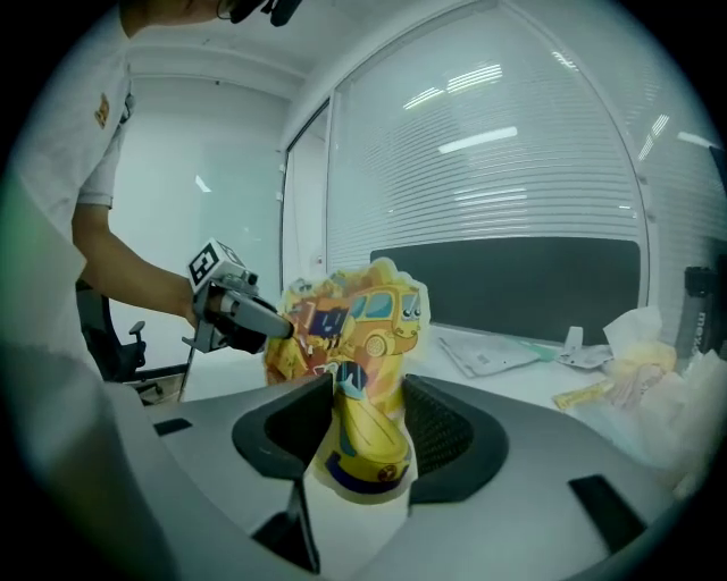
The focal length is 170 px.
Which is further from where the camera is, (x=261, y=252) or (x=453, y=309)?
(x=261, y=252)

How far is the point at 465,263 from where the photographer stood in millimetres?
420

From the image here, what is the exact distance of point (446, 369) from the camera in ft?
0.88

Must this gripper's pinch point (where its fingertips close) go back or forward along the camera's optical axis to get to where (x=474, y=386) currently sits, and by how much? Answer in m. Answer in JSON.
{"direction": "forward", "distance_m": 0.106}

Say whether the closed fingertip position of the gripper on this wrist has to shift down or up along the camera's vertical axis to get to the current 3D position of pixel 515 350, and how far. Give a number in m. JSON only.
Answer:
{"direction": "down", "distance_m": 0.069}

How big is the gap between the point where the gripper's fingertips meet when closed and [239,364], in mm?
322

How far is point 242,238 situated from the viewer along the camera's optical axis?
1.37m

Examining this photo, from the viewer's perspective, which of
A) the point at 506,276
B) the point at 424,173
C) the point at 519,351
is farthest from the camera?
the point at 424,173

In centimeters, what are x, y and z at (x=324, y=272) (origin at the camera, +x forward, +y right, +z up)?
(97.5, -24.0, 9.9)

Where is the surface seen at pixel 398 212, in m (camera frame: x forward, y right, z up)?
(0.592, 0.119, 0.284)

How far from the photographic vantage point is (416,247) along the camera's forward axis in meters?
0.53

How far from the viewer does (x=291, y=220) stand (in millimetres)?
1746

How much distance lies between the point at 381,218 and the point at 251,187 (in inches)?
61.48

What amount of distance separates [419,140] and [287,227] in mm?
1576

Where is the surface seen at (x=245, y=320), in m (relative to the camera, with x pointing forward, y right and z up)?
(0.193, -0.154, -0.039)

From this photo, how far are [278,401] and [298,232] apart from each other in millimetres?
2094

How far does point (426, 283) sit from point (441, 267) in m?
0.07

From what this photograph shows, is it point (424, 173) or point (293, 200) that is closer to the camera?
point (424, 173)

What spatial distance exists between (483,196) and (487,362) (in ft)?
1.38

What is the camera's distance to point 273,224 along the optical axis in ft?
5.01

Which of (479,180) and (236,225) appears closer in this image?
(479,180)

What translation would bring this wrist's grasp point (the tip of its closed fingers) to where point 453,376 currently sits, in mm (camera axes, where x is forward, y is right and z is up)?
(139, 151, -89)

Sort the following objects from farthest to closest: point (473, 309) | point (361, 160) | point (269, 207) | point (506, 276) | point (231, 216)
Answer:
1. point (269, 207)
2. point (231, 216)
3. point (361, 160)
4. point (473, 309)
5. point (506, 276)

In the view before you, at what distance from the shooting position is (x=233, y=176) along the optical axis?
1240 millimetres

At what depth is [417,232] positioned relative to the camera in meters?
0.54

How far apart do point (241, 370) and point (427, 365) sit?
0.35 m

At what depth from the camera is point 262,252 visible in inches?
58.86
